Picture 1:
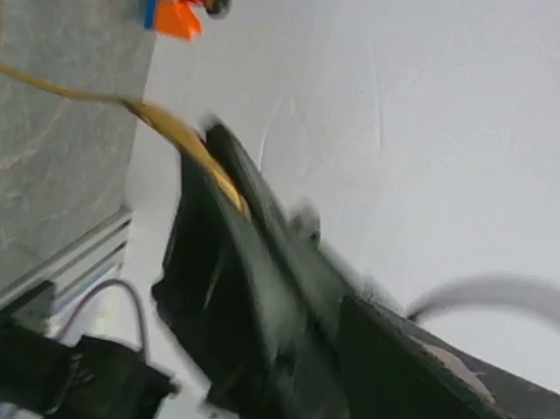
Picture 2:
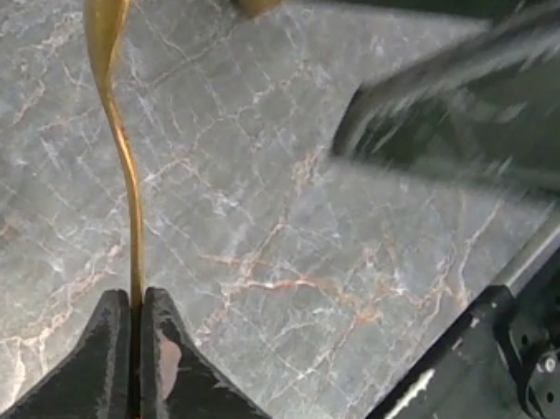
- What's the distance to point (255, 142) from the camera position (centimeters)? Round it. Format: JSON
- {"estimate_cm": 33}
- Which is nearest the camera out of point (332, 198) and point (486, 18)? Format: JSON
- {"estimate": "point (486, 18)"}
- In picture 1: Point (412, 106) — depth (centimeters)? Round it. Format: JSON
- {"estimate_cm": 76}
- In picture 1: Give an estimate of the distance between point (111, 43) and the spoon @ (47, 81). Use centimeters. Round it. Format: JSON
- {"estimate_cm": 12}
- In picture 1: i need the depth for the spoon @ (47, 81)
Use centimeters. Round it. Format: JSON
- {"estimate_cm": 52}
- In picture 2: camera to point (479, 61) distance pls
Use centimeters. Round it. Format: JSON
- {"estimate_cm": 11}
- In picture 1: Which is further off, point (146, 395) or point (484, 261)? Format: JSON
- {"estimate": "point (484, 261)"}
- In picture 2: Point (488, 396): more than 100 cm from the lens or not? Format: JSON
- {"estimate": false}
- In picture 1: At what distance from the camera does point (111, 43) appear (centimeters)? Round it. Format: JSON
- {"estimate_cm": 62}
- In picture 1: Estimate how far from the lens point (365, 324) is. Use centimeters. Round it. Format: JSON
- {"estimate_cm": 13}
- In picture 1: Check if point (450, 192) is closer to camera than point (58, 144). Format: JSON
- {"estimate": false}
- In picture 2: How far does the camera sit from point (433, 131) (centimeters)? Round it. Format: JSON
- {"estimate_cm": 12}
